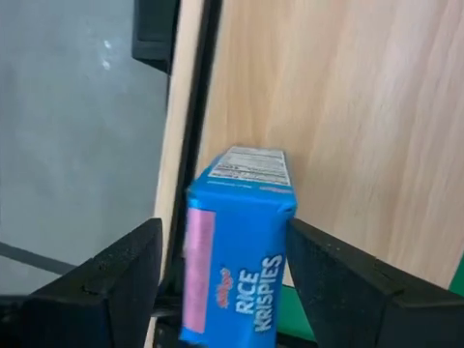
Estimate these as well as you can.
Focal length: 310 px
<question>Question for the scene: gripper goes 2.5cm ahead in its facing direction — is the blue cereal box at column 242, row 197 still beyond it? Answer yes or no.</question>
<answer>No.</answer>
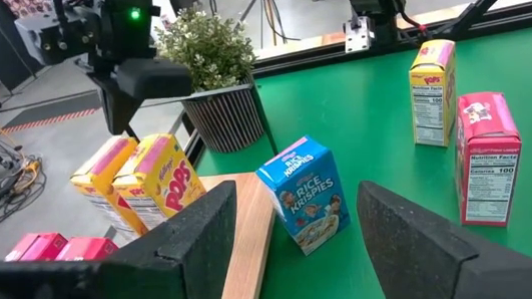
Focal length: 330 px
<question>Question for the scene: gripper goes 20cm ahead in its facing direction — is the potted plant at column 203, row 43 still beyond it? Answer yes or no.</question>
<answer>Yes.</answer>
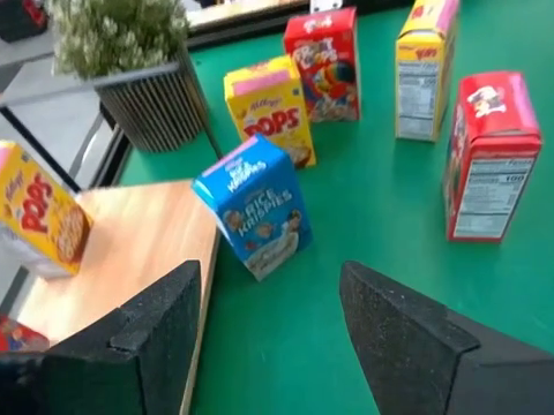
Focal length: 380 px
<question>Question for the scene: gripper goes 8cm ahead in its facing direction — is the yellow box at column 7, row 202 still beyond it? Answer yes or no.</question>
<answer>Yes.</answer>
